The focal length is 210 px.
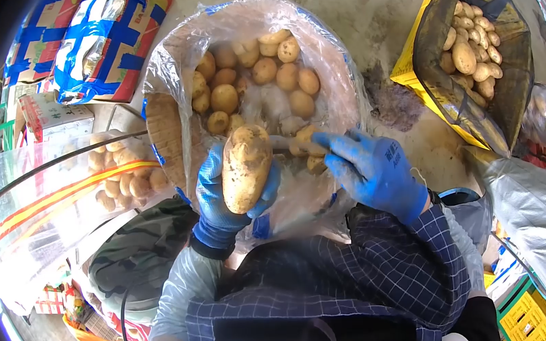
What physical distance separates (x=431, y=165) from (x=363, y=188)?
21.34 inches

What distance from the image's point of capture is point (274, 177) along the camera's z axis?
0.839 feet

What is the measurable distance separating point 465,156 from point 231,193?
77.8 cm

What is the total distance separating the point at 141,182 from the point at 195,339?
521 mm

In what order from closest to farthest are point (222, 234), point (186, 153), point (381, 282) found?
point (381, 282), point (222, 234), point (186, 153)

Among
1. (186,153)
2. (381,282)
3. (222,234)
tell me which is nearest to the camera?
(381,282)

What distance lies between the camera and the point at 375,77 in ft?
1.656

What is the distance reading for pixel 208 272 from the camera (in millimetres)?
278

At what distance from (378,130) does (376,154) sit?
41.0cm

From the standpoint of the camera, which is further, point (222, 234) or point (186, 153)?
point (186, 153)

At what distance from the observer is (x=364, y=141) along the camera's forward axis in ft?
0.747

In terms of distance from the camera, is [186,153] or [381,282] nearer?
[381,282]

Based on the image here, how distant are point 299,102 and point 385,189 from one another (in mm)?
380

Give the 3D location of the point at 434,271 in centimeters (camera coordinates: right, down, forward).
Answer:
(17.0, 10.5, 15.5)

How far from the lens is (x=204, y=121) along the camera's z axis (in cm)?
56.1

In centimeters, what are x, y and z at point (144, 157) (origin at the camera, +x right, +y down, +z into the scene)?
(-38.3, -4.6, 54.4)

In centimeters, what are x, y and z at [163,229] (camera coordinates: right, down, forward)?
(-23.2, 11.7, 38.6)

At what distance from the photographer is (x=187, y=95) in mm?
426

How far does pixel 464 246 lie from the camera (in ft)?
0.683

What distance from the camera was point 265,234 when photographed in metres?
0.383

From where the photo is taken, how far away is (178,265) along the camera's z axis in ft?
0.909

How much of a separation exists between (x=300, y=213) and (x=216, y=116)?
12.94 inches
